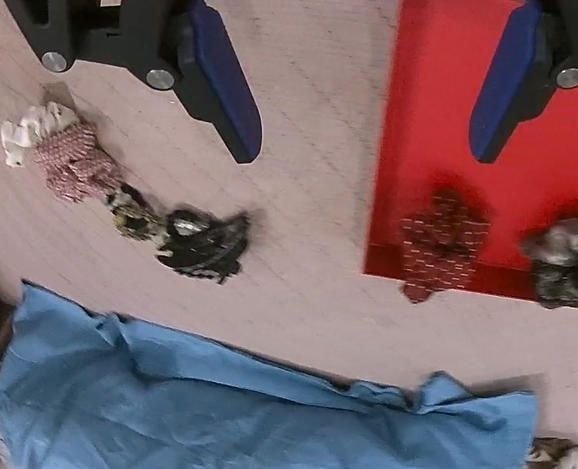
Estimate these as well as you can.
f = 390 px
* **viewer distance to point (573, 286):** 24.2cm.
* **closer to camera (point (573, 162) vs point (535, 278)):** Point (573, 162).
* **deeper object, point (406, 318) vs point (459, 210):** Point (406, 318).
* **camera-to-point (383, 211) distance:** 31.0cm.
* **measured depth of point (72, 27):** 6.1cm.
